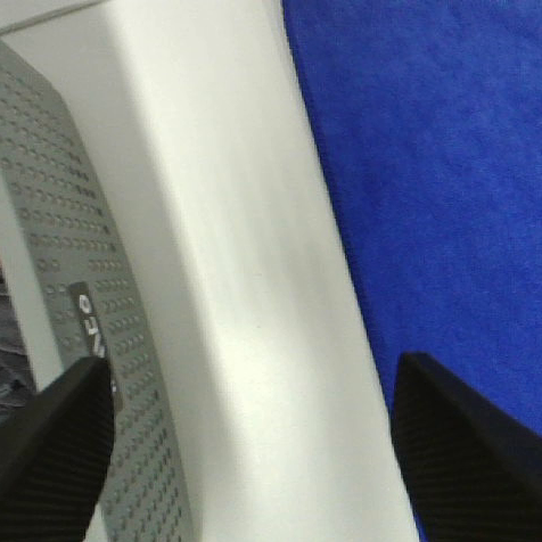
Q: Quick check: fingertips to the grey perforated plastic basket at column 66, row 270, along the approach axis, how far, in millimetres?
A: 101 millimetres
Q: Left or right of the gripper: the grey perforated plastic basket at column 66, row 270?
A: Left
